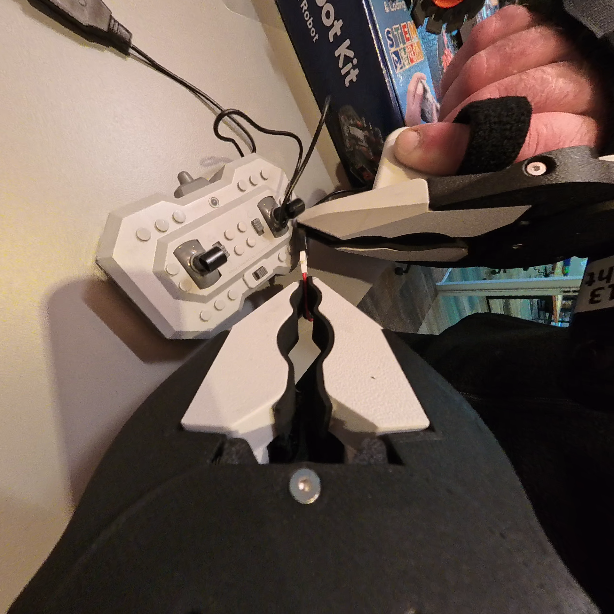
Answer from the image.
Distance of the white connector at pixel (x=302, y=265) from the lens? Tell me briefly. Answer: Approximately 14.4 cm.
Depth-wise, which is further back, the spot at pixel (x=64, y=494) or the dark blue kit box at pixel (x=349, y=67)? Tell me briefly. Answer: Looks like the dark blue kit box at pixel (x=349, y=67).
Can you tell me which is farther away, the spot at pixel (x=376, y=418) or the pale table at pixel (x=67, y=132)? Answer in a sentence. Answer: The pale table at pixel (x=67, y=132) sits farther back.
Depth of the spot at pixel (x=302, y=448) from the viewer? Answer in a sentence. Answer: The spot at pixel (x=302, y=448) sits about 20.5 cm away.
